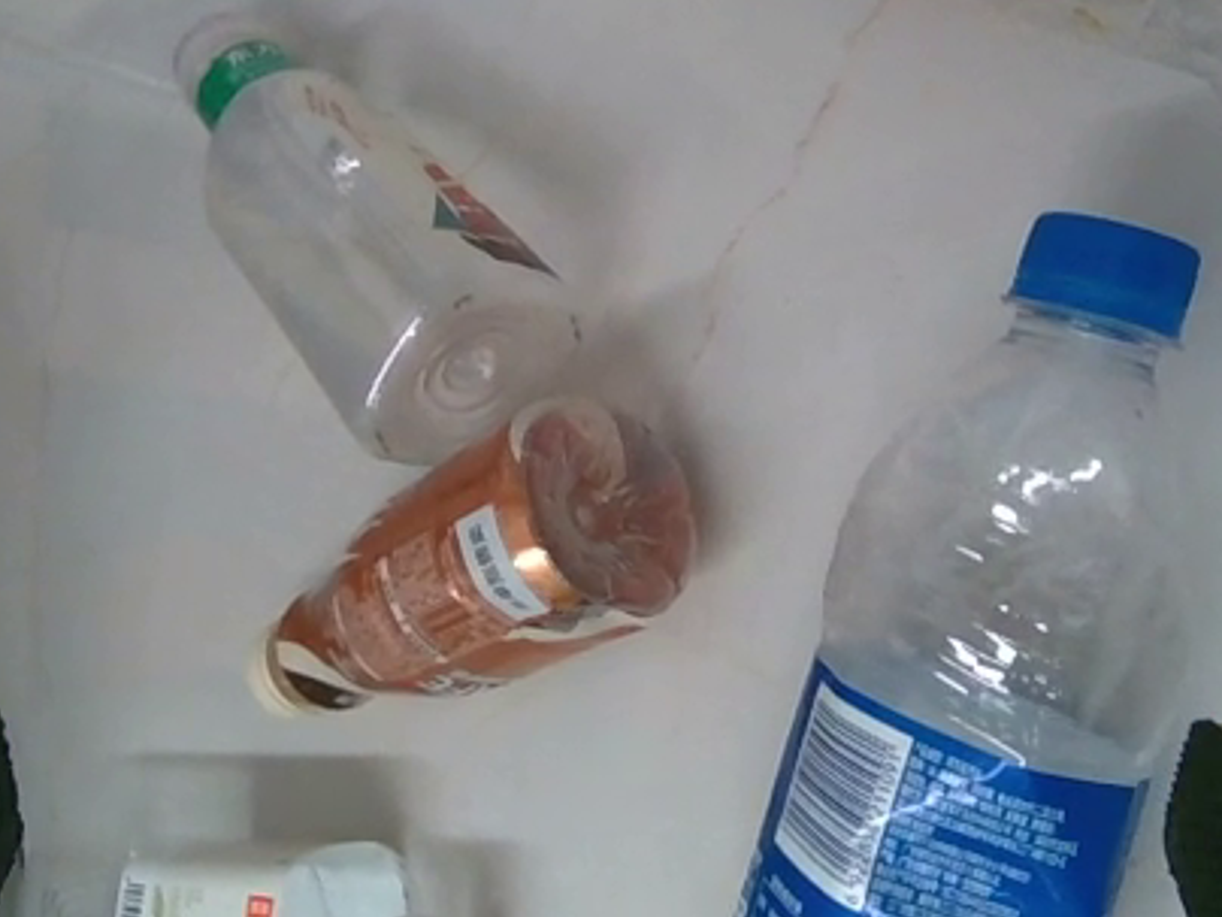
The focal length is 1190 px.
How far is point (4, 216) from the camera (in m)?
0.610
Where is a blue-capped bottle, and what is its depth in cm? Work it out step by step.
Location: (987, 712)
Opposite edges: (827, 624), (1173, 724)
Size in pixels = sqrt((1173 - 827)**2 + (724 - 624)**2) = 360 px
Physical size ~ 6.4 cm
Distance from the camera = focal length * physical size / size in pixels = 1190 * 6.4 / 360 = 21.2 cm
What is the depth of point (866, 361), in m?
0.280
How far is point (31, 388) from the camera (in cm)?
56.3
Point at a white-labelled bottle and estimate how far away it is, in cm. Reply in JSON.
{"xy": [415, 304], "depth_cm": 29.2}
